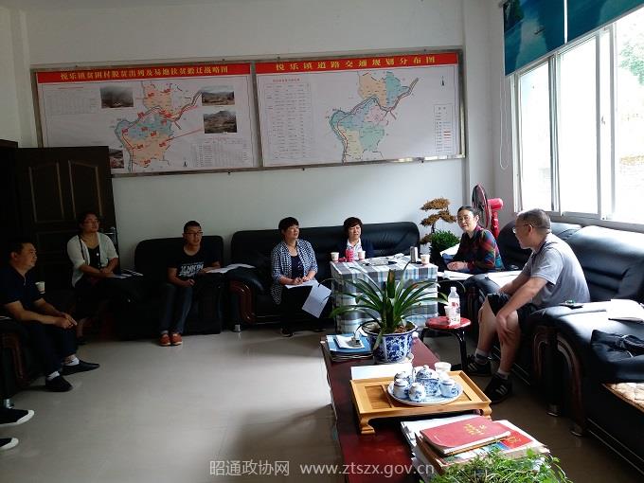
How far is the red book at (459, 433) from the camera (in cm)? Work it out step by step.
Edge pixels: (429, 446), (506, 426)
Real size: about 27.3 cm
Size in the image = sqrt((506 - 429)^2 + (446 - 426)^2) = 80 px
Focal length: about 520 px
Distance from the camera = focal length * real size / size in the image = 520 * 27.3 / 80 = 177.4 cm
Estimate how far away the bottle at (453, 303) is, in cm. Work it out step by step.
Edge pixels: (452, 286), (454, 325)
Real size: about 24.8 cm
Size in the image = sqrt((454 - 452)^2 + (325 - 286)^2) = 39 px
Distance from the camera = focal length * real size / size in the image = 520 * 24.8 / 39 = 330.7 cm
